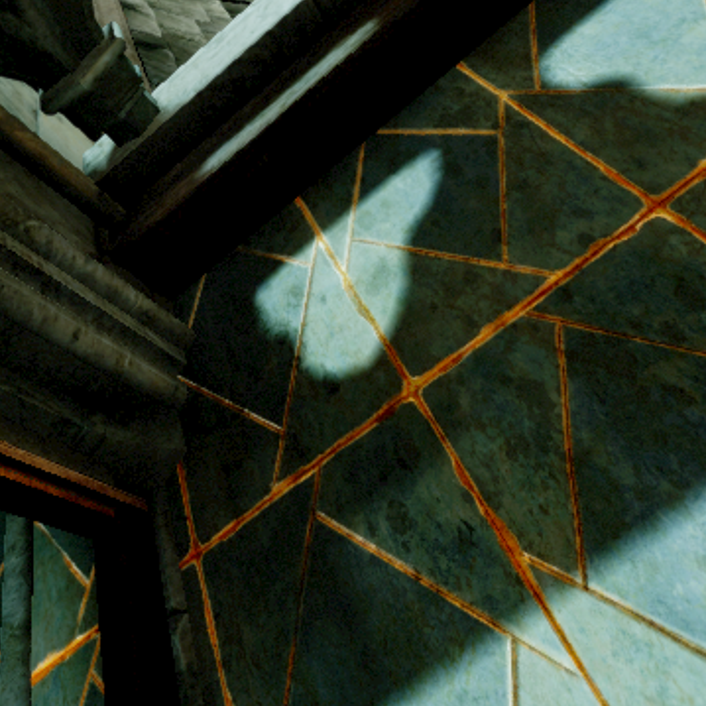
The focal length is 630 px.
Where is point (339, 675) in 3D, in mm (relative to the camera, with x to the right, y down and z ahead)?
(-20, 554, 1085)

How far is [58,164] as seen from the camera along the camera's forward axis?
1.78 metres

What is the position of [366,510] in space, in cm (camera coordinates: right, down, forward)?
(3, 31, 122)

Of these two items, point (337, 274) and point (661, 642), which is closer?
point (661, 642)

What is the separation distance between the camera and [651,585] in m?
0.89

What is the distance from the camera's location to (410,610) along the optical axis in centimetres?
107

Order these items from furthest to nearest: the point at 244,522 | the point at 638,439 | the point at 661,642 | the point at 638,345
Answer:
the point at 244,522 → the point at 638,345 → the point at 638,439 → the point at 661,642

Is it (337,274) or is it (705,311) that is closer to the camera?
(705,311)

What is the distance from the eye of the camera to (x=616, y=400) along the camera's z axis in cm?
105

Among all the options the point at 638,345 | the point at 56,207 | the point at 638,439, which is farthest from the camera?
the point at 56,207

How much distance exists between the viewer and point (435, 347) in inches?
52.2

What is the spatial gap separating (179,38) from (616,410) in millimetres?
4108

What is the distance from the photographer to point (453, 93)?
1.74 meters

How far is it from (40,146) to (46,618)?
1.22 m

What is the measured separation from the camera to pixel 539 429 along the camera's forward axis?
43.4 inches

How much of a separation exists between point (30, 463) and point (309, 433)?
1.87 feet

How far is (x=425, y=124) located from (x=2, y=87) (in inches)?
48.6

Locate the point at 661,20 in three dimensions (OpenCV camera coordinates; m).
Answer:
(0.73, -0.78, 1.44)

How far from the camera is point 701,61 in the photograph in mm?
1314

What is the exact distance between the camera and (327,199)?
5.94 feet

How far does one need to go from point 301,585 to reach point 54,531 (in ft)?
2.84

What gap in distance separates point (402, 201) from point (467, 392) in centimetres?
62

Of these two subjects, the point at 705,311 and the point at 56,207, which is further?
the point at 56,207
